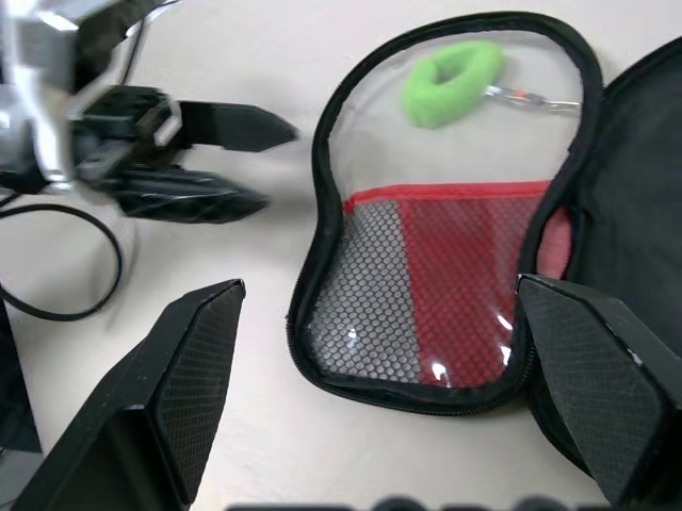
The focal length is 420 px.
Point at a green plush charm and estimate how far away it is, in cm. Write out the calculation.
Location: (445, 84)
Edges: (404, 108), (502, 56)
Size in the image = sqrt((502 - 404)^2 + (108 - 56)^2) = 111 px
True size: about 7.0 cm
Distance from the camera = focal length * true size / size in the image = 420 * 7.0 / 111 = 26.5 cm
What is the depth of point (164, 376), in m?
0.06
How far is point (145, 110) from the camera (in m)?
0.22
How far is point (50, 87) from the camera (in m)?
0.18
